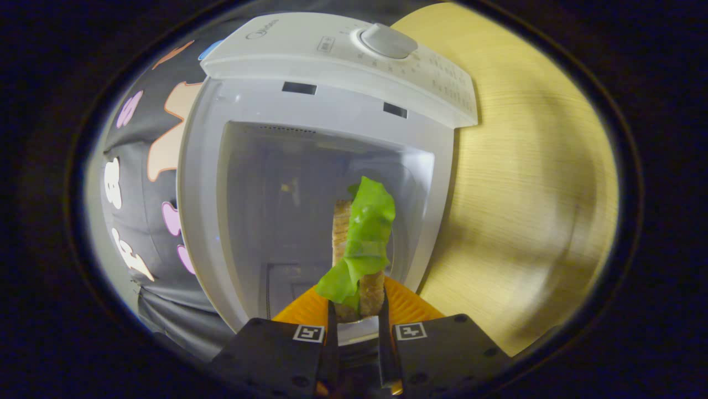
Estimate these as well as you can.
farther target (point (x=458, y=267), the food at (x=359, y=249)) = point (x=458, y=267)
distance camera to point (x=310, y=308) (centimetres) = 8.6
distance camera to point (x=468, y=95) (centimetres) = 11.5
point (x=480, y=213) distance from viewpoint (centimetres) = 14.5
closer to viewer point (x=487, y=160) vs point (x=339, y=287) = point (x=339, y=287)
